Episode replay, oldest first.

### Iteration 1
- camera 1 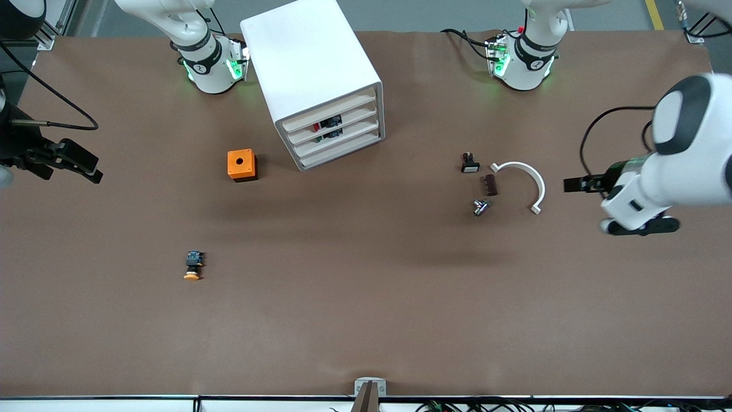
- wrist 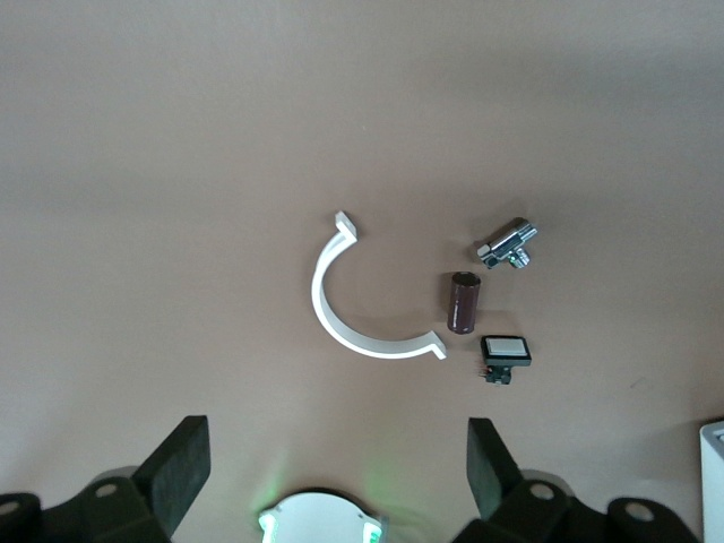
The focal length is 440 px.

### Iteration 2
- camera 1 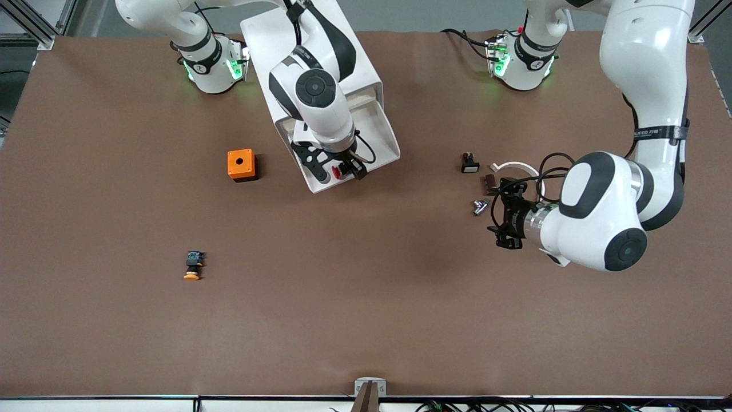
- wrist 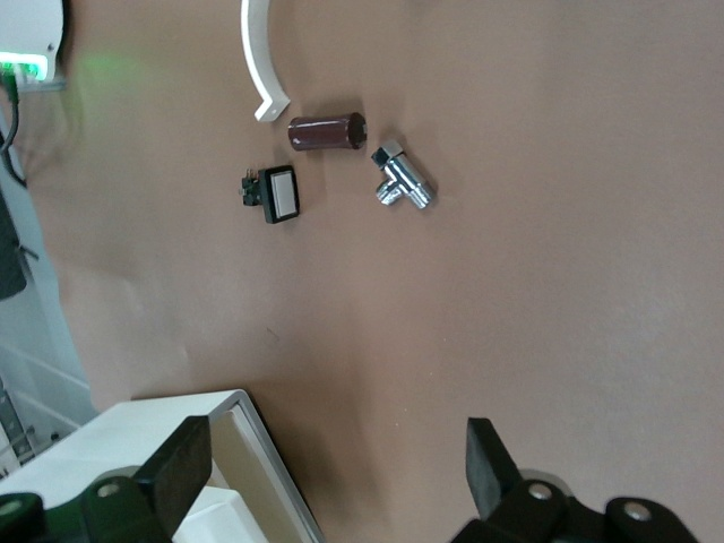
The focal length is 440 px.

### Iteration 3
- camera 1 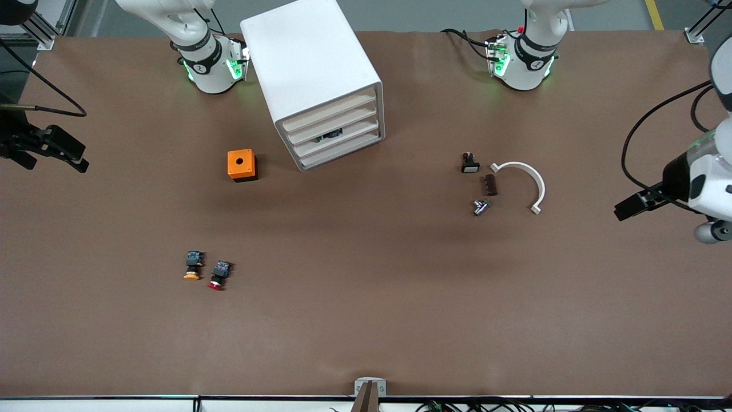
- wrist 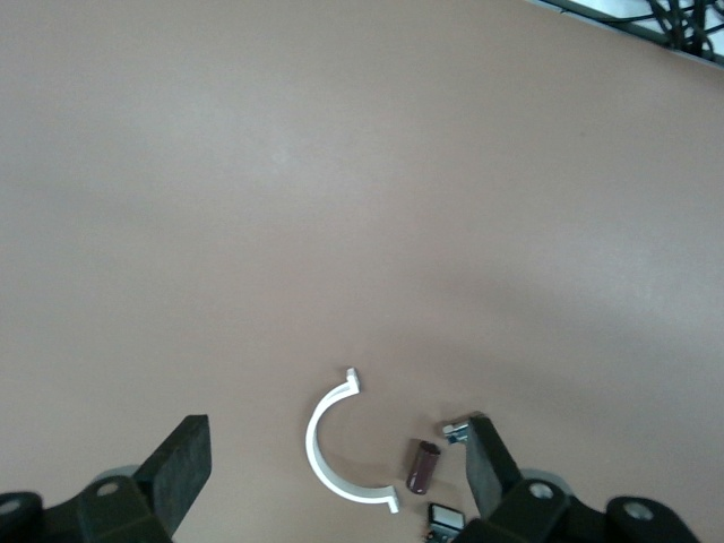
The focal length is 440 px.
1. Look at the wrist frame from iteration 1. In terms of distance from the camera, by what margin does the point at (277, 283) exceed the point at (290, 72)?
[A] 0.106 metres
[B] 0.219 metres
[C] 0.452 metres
[A] 0.106 metres
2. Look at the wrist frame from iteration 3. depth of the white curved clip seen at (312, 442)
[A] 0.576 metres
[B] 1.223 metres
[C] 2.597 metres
[A] 0.576 metres
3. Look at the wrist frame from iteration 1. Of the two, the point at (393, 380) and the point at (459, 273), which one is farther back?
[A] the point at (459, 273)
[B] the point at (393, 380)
[B] the point at (393, 380)
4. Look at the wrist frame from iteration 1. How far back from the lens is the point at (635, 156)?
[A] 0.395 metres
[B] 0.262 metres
[A] 0.395 metres
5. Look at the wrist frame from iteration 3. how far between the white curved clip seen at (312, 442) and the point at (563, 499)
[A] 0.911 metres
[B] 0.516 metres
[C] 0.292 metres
[B] 0.516 metres
